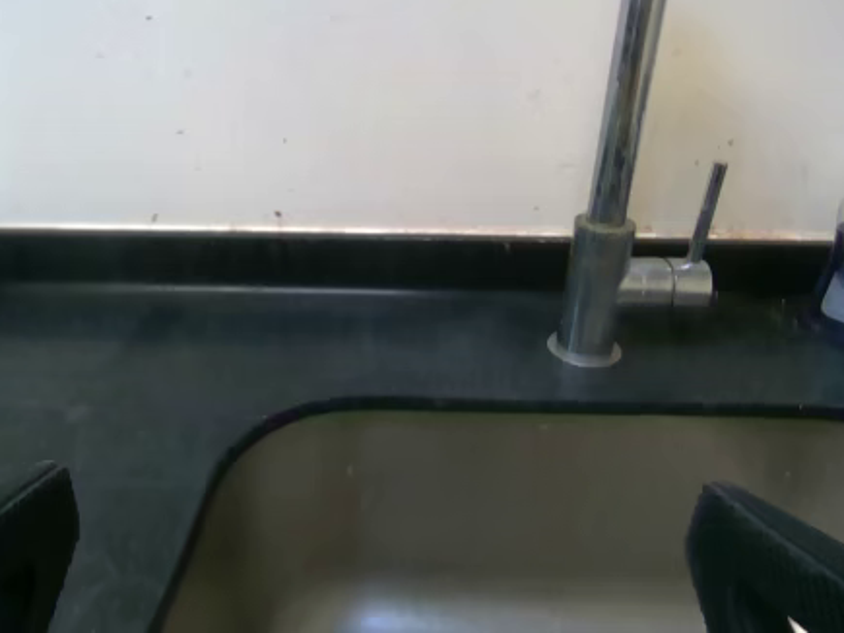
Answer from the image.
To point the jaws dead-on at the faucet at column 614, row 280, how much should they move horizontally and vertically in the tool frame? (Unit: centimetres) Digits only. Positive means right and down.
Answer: [+13.9, +11.5]
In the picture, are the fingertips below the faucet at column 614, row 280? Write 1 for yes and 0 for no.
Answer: 1
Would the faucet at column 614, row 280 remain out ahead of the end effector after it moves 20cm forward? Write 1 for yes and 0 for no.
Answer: 1
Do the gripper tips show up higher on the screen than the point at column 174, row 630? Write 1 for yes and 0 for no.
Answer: 1
